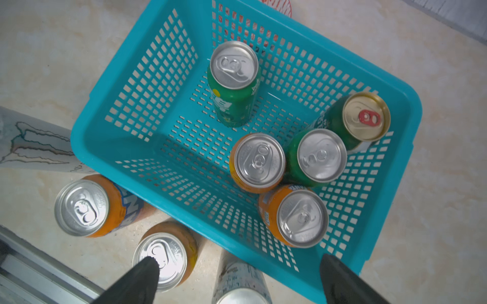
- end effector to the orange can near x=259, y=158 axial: 98mm
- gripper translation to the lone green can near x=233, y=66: Left by 9mm; up by 90mm; forward by 151mm
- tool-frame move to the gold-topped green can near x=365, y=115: Right by 137mm; up by 45mm; forward by 127mm
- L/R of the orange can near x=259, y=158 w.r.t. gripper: Right
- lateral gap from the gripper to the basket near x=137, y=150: Left by 151mm
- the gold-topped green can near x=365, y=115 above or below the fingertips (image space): Above
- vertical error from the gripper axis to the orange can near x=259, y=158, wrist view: Up by 9mm
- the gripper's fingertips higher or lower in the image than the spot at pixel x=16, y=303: Higher
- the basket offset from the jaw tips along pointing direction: 164mm
